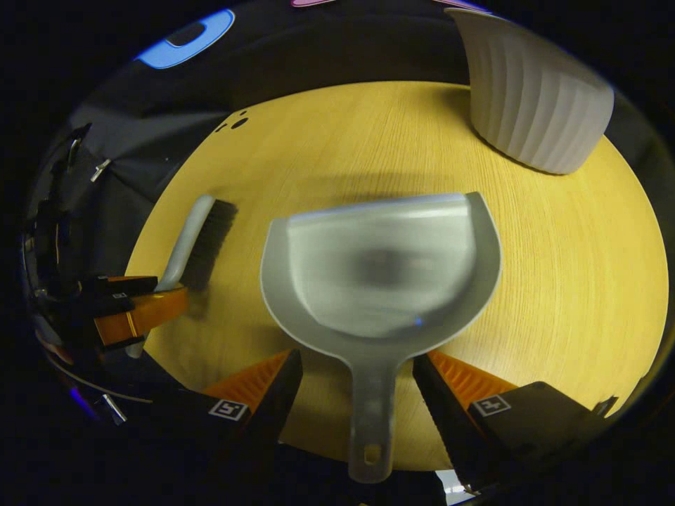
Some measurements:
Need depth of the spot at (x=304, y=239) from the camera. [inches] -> 8 inches.
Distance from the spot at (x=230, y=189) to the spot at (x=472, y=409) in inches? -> 15 inches.
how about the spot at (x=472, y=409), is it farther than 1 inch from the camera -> Yep.
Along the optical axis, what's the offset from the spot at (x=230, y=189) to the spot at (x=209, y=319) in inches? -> -3 inches.
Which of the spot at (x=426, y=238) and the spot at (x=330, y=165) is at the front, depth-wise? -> The spot at (x=426, y=238).
